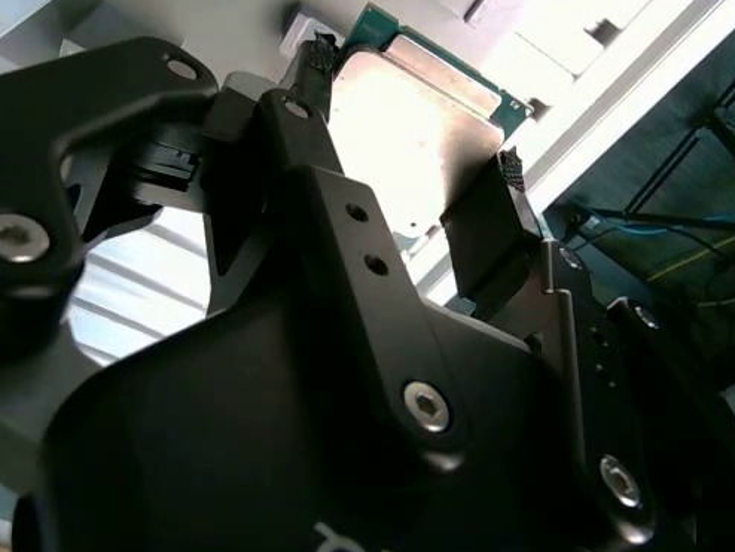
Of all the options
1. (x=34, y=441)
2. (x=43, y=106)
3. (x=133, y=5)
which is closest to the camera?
(x=34, y=441)

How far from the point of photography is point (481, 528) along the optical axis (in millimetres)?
70

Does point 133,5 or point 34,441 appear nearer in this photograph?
point 34,441

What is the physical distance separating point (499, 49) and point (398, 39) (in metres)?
0.124

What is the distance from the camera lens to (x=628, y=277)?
54.58 inches

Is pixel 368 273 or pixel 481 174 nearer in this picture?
pixel 368 273

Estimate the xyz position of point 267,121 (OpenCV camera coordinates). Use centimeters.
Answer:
(-1.9, -2.9, 10.9)

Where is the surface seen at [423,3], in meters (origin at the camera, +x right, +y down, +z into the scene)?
(0.021, -0.104, 0.223)

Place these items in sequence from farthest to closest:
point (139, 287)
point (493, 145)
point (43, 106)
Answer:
point (139, 287), point (493, 145), point (43, 106)

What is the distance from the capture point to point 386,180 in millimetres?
156

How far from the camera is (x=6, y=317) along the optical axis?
0.061 metres

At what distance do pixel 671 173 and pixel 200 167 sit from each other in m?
1.310

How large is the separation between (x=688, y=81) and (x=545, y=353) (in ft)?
4.026

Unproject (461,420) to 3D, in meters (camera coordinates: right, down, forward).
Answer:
(0.011, 0.017, 0.072)

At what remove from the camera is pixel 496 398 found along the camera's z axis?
8.9 centimetres

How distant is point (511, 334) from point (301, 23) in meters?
0.156

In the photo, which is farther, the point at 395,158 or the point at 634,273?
the point at 634,273

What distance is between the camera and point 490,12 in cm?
22.6

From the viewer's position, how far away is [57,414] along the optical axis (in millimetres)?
61

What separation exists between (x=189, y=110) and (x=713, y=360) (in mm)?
1636

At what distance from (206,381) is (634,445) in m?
0.062

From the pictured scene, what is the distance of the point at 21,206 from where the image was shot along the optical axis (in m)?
0.067

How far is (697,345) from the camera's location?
1.471m
